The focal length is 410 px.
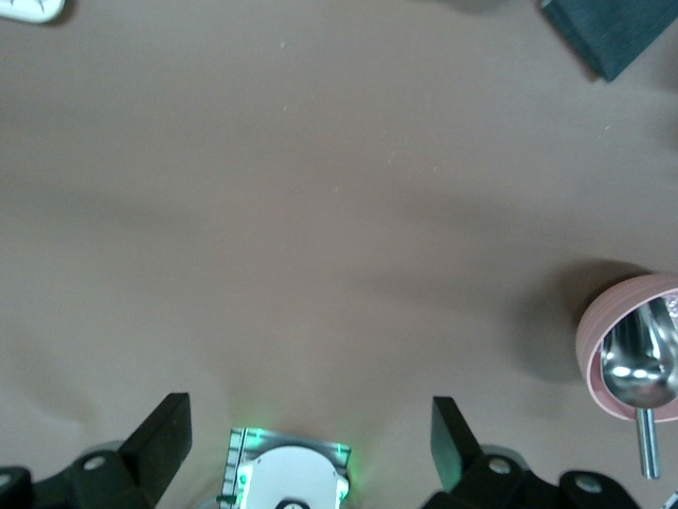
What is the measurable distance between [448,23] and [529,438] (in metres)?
0.614

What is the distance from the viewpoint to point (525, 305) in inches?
21.87

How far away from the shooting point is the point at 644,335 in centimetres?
50.0

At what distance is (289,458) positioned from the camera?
0.643m

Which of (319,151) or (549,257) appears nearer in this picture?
(319,151)

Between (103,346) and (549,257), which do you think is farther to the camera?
(103,346)

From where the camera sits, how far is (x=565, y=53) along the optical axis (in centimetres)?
43.0

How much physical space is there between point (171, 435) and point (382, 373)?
49.9 cm

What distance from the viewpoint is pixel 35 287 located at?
552 mm

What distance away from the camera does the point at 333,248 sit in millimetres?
524

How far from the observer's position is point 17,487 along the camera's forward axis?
0.317 ft

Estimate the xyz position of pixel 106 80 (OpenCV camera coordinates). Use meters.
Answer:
(-0.258, -0.193, 0.445)

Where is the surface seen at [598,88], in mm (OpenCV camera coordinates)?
(280, -183, 444)

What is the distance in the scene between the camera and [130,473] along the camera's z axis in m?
0.110

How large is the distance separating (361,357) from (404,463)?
23.1 centimetres

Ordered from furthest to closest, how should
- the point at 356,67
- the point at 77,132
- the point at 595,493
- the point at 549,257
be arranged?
the point at 549,257
the point at 77,132
the point at 356,67
the point at 595,493

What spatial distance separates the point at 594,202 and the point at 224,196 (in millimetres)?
451

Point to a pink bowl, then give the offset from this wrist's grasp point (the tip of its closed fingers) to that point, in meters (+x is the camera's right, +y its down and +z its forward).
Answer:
[595, 336], offset (0.306, 0.034, 0.308)
